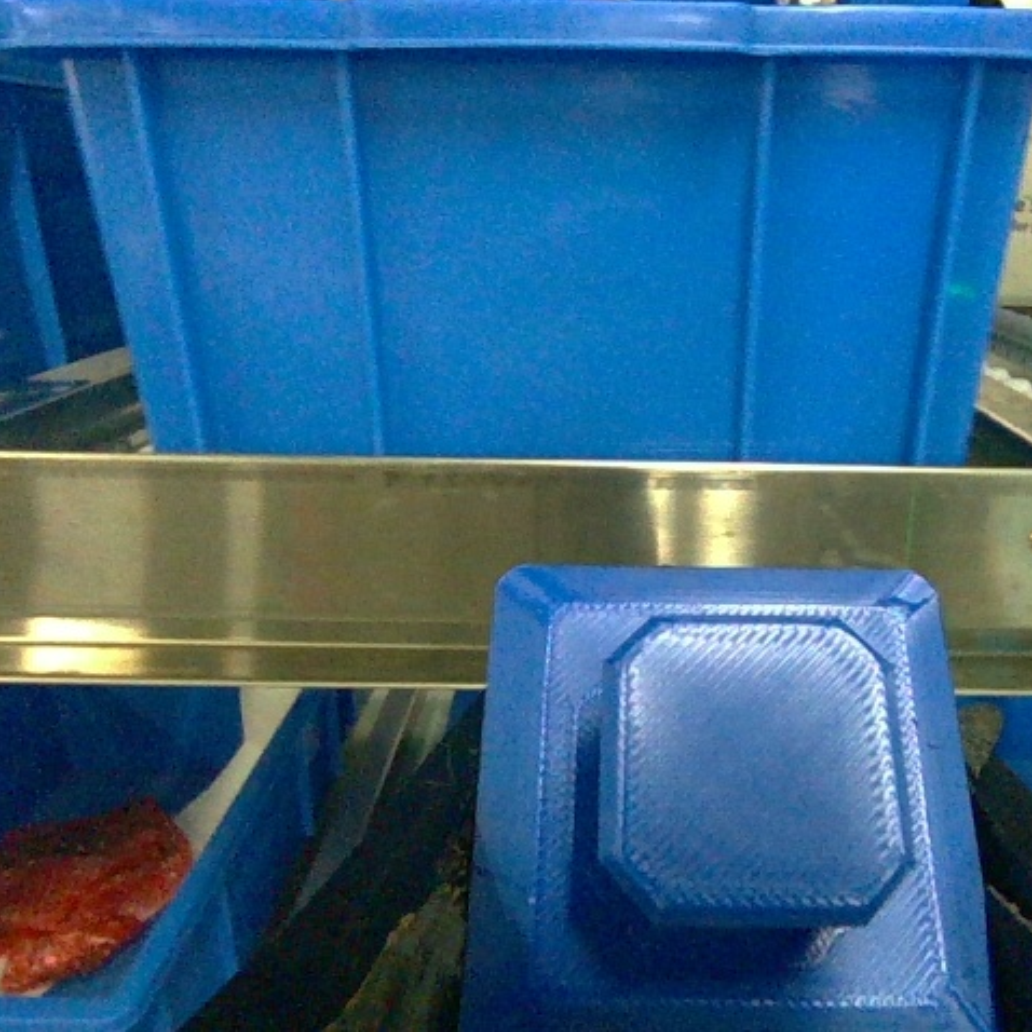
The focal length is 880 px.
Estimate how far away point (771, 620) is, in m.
0.071
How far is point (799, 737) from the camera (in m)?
0.068
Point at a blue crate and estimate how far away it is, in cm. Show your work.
Pixel: (411, 227)
Edge pixels: (101, 220), (1005, 235)
Span in the image = sqrt((1005 - 101)^2 + (235 - 220)^2) = 904 px
Actual span ≈ 30.8 cm
Depth = focal length * actual span / span in the image = 880 * 30.8 / 904 = 30.0 cm
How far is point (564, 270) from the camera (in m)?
0.299
